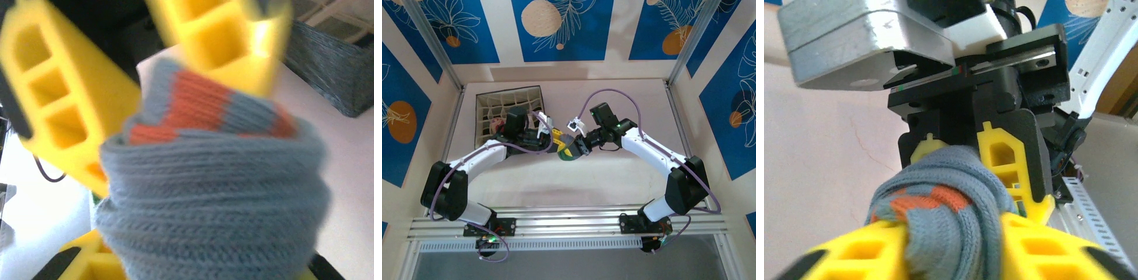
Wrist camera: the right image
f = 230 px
Distance between end-effector fingertips and the rolled grey-blue sock at pixel [951, 175]? Measure in m. No need to be exact.
Answer:
about 0.03 meters
